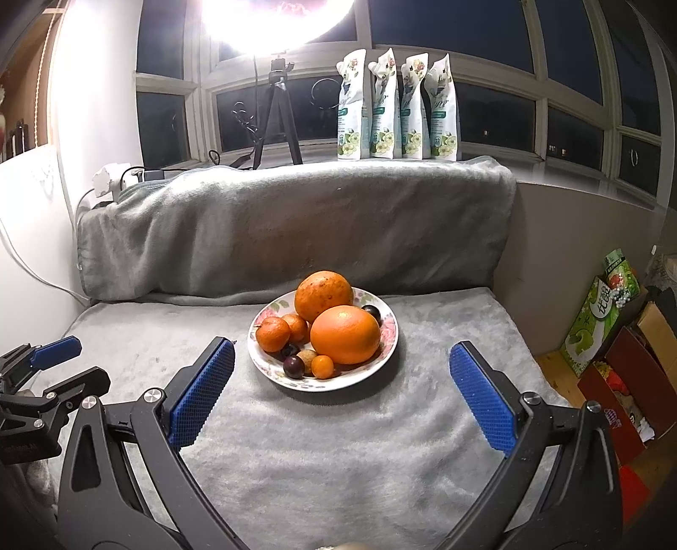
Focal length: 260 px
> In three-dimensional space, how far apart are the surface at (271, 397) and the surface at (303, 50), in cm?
112.3 cm
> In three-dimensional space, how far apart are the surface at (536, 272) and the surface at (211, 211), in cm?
56.5 cm
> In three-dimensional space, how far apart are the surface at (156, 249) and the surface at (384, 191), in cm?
36.1 cm
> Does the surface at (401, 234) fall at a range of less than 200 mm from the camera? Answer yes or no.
no
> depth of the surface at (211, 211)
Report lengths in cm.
33.3 cm
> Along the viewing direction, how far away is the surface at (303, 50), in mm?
758 mm
